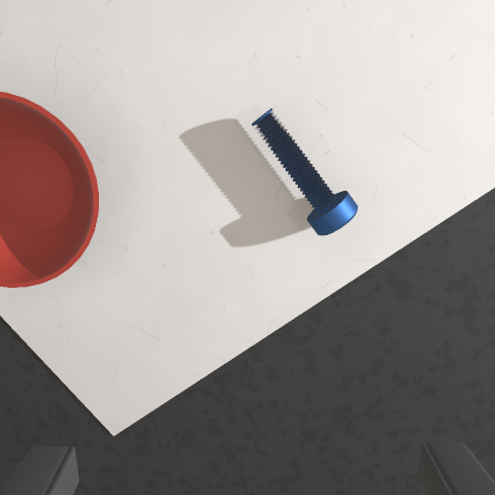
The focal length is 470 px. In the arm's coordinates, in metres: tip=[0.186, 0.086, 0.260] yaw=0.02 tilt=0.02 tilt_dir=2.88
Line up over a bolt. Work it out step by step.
Bolt: pixel (307, 178)
Where the gripper would land: (251, 234)
Offset right in the picture ≈ 0.034 m
Offset up in the picture ≈ 0.039 m
Picture right, in the arm's axes = (cos(yaw), sin(yaw)) = (cos(0.02), sin(0.02)) = (1.000, 0.020)
Picture up, in the arm's axes = (-sin(yaw), cos(yaw)) = (-0.020, 1.000)
Move = offset right · picture right + offset up · picture up = 0.034 · (1.000, 0.020) + 0.039 · (-0.020, 1.000) = (0.033, 0.040) m
Goal = tip + move = (0.186, 0.086) + (0.033, 0.040) = (0.219, 0.126) m
Distance to move = √(0.033² + 0.040²) = 0.052 m
Lined up to begin with (within 0.02 m)? 0.052 ≥ 0.02, so no
